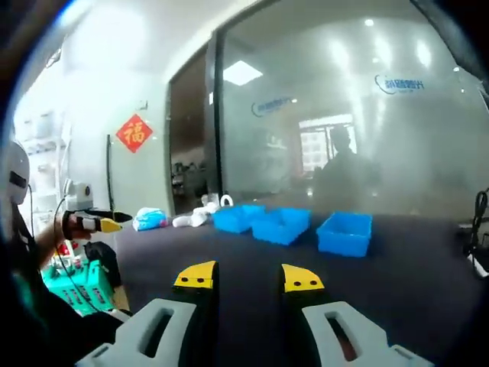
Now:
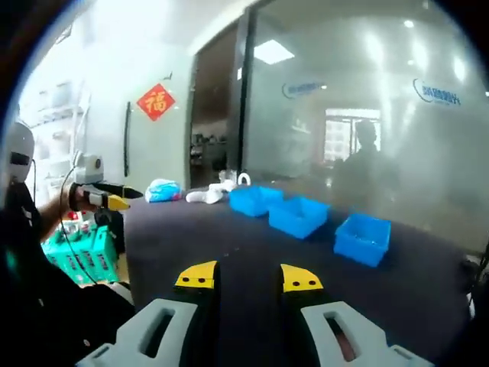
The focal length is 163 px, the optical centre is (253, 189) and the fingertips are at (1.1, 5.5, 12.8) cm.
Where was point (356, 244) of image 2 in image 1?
[341, 239]
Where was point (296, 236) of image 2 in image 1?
[281, 243]
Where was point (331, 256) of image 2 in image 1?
[316, 255]
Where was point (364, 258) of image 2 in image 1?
[349, 250]
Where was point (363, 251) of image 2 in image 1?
[348, 244]
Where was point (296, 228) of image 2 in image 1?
[280, 236]
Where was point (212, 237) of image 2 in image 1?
[200, 256]
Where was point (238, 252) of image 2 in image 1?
[228, 265]
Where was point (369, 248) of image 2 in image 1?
[353, 240]
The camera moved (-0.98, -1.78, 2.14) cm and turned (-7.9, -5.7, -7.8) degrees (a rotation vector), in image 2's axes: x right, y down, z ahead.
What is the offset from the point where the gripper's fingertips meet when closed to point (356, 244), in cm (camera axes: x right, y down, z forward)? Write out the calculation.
Match in image 1: (341, 239)
Lens distortion: too large to triangulate
Depth ~ 25.7 cm
Right of the camera ~ 20.1 cm
Down from the camera ~ 10.7 cm
From the fingertips = (right, down, depth) - fingertips = (20.1, 10.7, 25.7) - (1.1, 5.5, 12.8) = (19.0, 5.2, 12.9) cm
If I closed now, would that point be between the fingertips? no
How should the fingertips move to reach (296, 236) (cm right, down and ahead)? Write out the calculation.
Match in image 1: (281, 243)
Lens distortion: too large to triangulate
Depth ~ 36.6 cm
Right of the camera ~ 10.4 cm
Down from the camera ~ 11.3 cm
From the fingertips = (right, down, depth) - fingertips = (10.4, 11.3, 36.6) - (1.1, 5.5, 12.8) = (9.3, 5.8, 23.8) cm
If I closed now, would that point be between the fingertips? no
